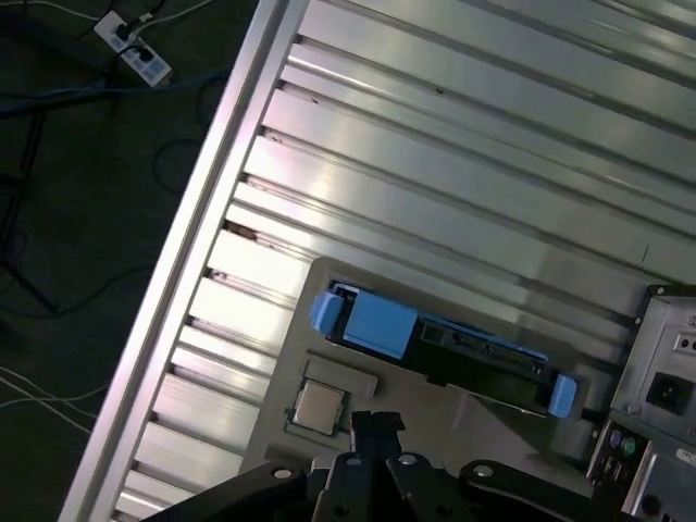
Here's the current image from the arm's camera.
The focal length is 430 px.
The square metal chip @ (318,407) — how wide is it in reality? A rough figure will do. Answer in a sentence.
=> To fit around the square metal chip @ (318,407), the fingers should spread 3 centimeters.
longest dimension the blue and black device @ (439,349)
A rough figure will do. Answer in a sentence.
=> Physically, the blue and black device @ (439,349) is about 11 centimeters in length.
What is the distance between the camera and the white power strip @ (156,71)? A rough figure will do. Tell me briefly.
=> The depth of the white power strip @ (156,71) is 117 centimeters.
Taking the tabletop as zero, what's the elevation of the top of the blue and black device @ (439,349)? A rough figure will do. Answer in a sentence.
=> Measured up from the tabletop, the highest point of the blue and black device @ (439,349) is at 16 centimeters.
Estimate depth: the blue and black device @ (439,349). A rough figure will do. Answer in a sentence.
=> The distance from the camera to the blue and black device @ (439,349) is 18 centimeters.
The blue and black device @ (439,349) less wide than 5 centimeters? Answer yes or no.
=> Yes
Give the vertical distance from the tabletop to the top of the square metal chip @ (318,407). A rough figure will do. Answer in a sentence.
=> The top of the square metal chip @ (318,407) is 2 centimeters above the tabletop.
